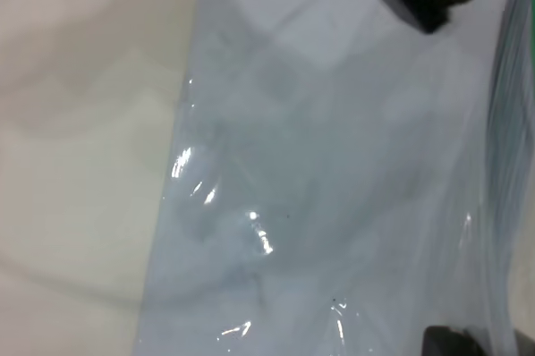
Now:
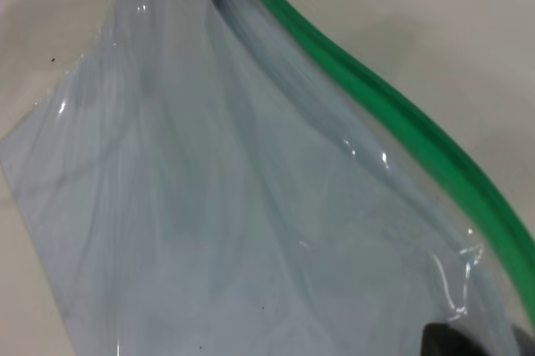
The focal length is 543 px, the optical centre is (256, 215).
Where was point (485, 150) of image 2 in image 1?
out of view
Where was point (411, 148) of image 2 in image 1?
out of view
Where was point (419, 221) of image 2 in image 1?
out of view
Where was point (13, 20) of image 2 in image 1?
out of view
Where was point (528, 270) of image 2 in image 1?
out of view
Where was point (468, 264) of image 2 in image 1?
out of view
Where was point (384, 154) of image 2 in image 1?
out of view
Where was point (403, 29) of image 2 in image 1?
out of view
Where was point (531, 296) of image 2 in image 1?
out of view
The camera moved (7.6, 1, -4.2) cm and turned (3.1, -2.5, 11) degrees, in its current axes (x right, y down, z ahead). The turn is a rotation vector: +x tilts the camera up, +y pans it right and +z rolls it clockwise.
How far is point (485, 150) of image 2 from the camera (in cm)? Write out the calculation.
Same point in image 1: out of view, so can't triangulate
Depth by eye ~ 26.1 cm
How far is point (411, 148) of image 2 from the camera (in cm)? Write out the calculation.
Same point in image 1: out of view, so can't triangulate
Depth by eye ~ 26.7 cm
